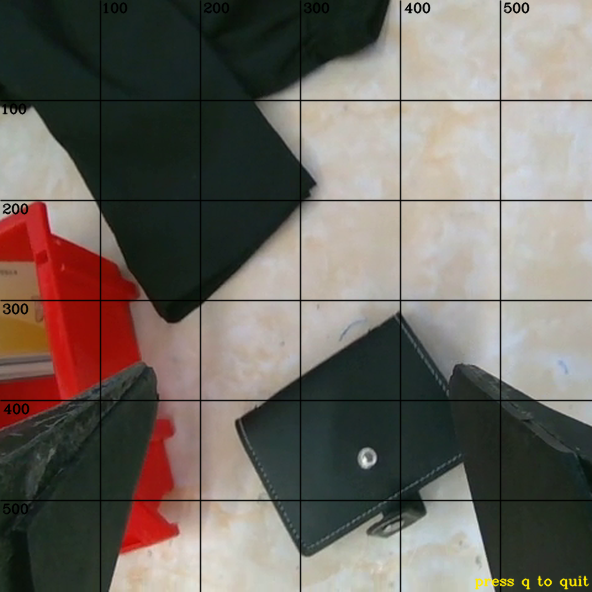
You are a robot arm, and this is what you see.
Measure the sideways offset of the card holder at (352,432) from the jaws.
The arm's lateral step to align the jaws with the card holder at (352,432) is 20 millimeters to the right.
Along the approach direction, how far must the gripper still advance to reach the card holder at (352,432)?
The forward distance from the fingertips along the gripper's axis to the card holder at (352,432) is 38 millimeters.
